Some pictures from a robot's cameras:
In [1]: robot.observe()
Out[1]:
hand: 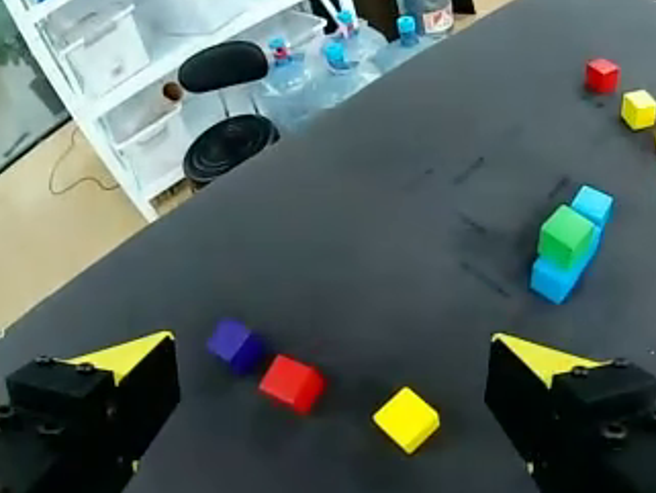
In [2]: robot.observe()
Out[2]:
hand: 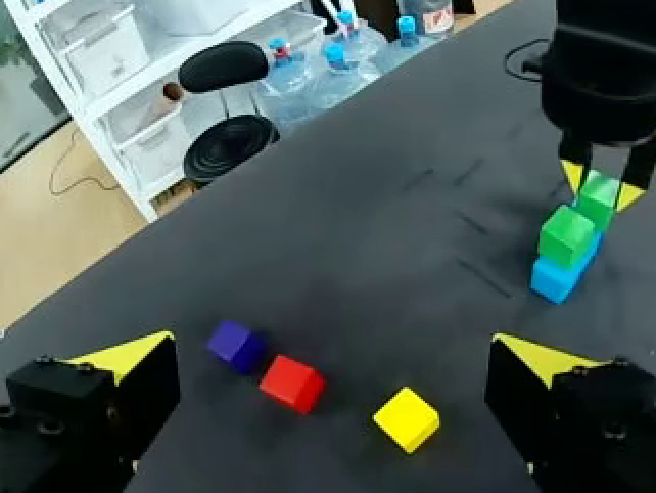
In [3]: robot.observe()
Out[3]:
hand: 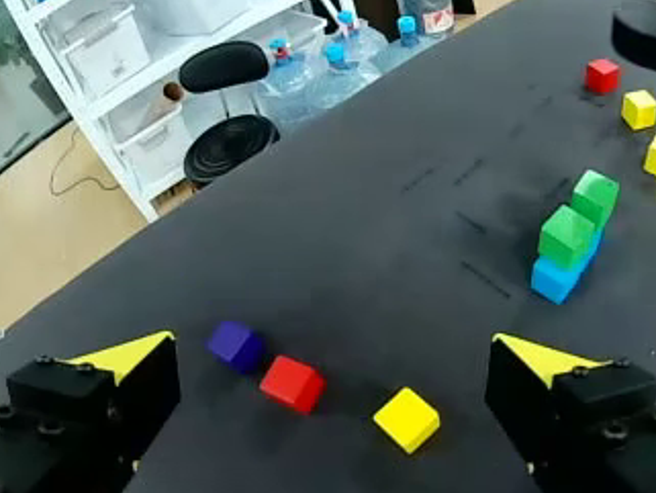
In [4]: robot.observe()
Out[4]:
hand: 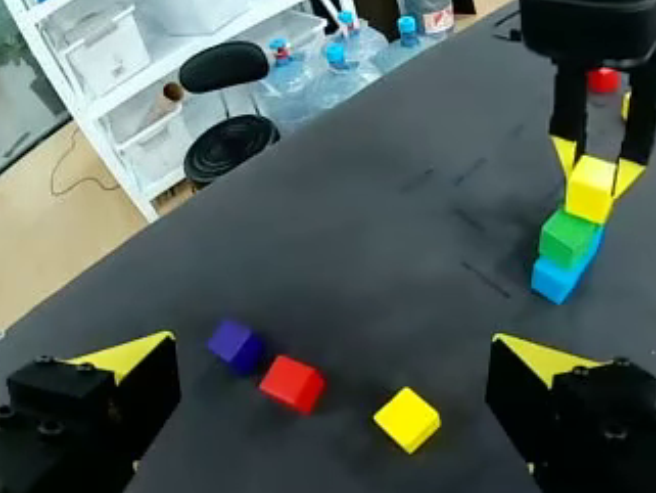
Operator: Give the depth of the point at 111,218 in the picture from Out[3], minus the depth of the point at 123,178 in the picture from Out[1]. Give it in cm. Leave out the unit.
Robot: 30.8
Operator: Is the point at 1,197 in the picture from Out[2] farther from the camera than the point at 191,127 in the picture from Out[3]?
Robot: yes
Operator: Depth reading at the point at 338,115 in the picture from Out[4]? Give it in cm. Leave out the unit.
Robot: 52.0
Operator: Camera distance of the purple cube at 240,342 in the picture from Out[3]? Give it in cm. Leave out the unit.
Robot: 32.2
